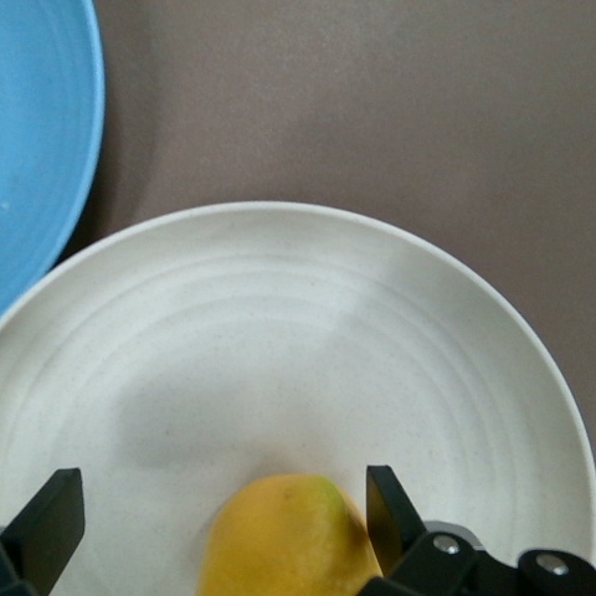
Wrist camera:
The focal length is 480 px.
**Question:** I'm teleoperating. How do I nudge the gripper in its own frame to get to the lemon? Use inches. Roughly is fine. Write numbers in words.
**Answer:** right one inch, down zero inches and back one inch

